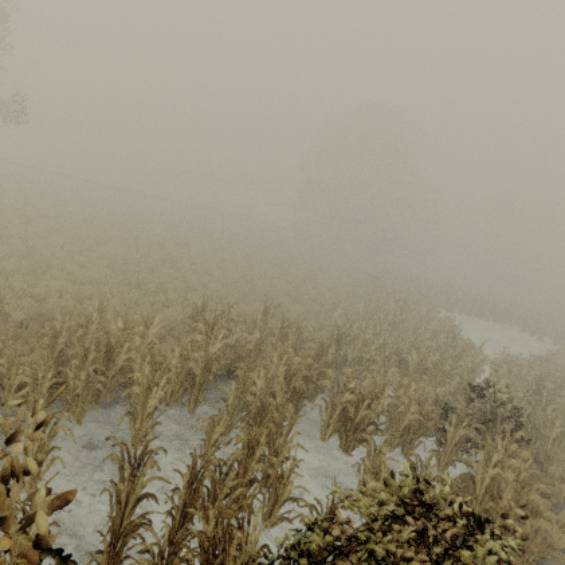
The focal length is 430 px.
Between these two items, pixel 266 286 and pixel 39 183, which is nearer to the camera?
pixel 266 286

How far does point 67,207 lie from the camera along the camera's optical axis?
28151 mm

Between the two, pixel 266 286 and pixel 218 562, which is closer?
pixel 218 562

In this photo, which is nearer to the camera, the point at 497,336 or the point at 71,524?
the point at 71,524

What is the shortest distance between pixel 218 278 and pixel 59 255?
7357 mm

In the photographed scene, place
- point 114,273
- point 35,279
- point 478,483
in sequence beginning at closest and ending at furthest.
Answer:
1. point 478,483
2. point 35,279
3. point 114,273

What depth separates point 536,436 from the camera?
12.9m

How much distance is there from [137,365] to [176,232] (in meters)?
25.1

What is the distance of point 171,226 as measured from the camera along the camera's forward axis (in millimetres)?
32951

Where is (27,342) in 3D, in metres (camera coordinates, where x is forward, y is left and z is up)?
(9.63, 6.00, -1.40)

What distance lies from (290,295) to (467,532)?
18490mm

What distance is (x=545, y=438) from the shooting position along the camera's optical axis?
492 inches

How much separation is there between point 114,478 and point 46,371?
2.18 m

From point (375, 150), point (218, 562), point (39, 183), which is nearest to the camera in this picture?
point (218, 562)

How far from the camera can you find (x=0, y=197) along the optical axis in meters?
24.2

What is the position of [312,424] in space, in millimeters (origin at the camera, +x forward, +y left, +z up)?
(10979, -699, -3569)

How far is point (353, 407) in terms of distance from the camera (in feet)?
32.6

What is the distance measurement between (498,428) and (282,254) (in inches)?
1078
